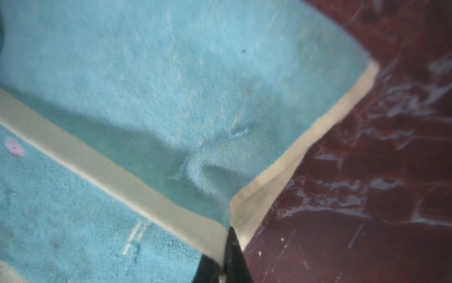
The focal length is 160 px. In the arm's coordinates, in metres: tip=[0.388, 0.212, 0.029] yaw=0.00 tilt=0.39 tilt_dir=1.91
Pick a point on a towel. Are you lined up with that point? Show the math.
Towel: pixel (179, 100)
Spot straight below the gripper: (221, 220)
Offset right in the picture ≈ -0.024 m
Offset up in the picture ≈ 0.073 m
Picture right, in the arm's axes = (cos(yaw), sin(yaw)) = (cos(0.00), sin(0.00)) = (1.000, 0.000)
Picture up, in the arm's axes = (-sin(yaw), cos(yaw)) = (0.000, 1.000)
Move = offset right × picture right + offset up × picture up = -0.024 × (1.000, 0.000) + 0.073 × (0.000, 1.000) = (-0.024, 0.073) m
New position = tip + move = (0.388, 0.212) + (-0.024, 0.073) = (0.364, 0.285) m
Distance to move = √((-0.024)² + 0.073²) = 0.077 m
Lined up (within 0.02 m)? 0.077 ≥ 0.02, so no
